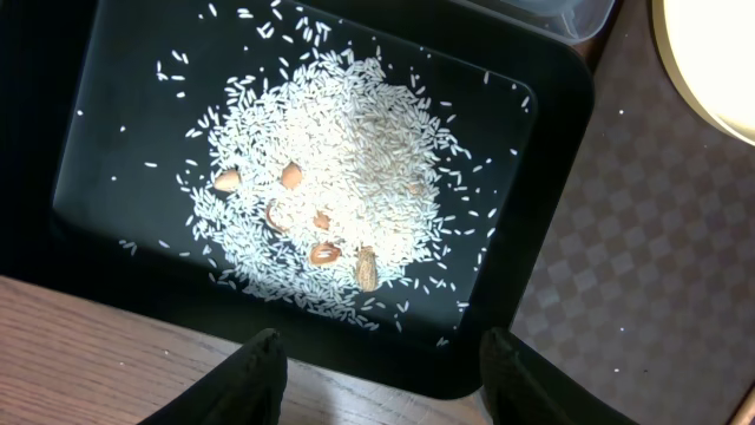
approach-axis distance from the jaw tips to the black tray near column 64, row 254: 0.11 m
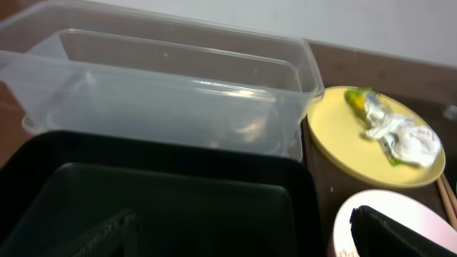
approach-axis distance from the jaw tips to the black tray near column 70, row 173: 0.13 m
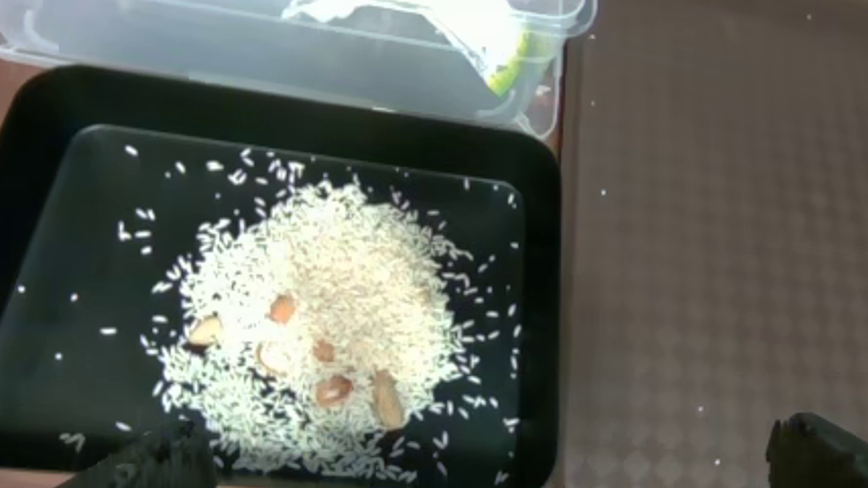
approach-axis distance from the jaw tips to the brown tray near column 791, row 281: 0.27 m
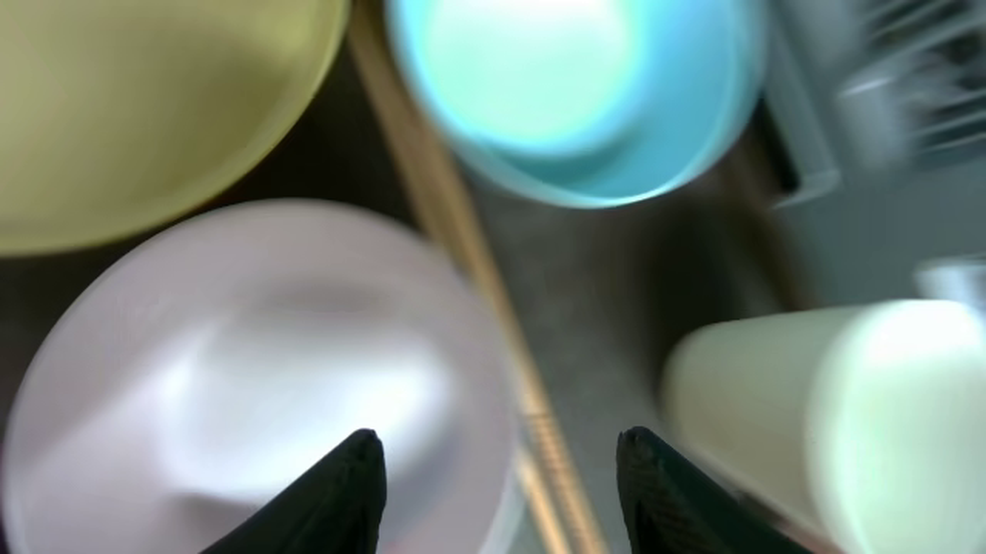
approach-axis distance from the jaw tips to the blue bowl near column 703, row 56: 0.12 m
